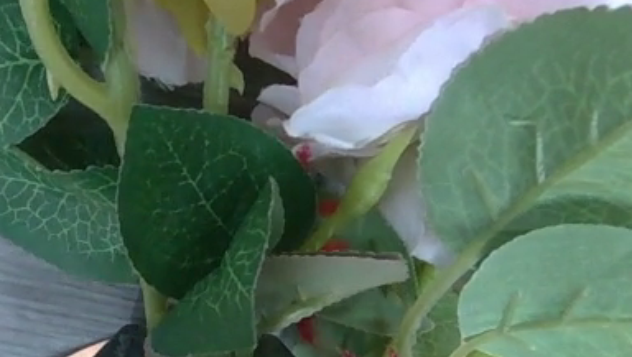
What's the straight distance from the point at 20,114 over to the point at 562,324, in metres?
0.089
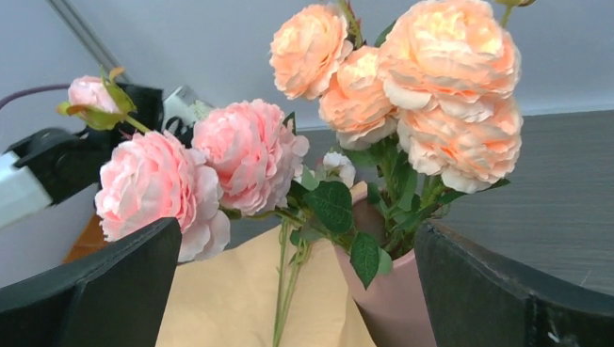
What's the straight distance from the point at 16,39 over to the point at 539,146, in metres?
0.990
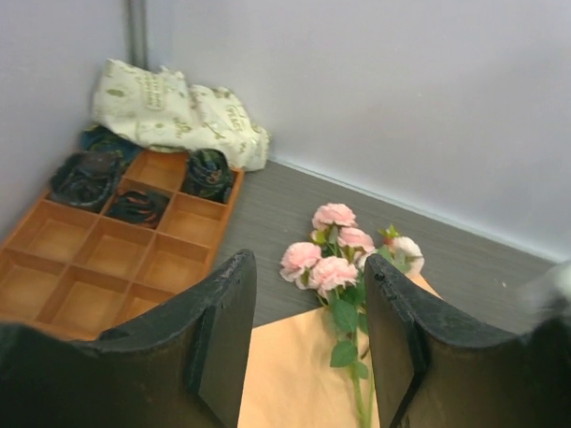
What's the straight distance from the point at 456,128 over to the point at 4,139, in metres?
0.669
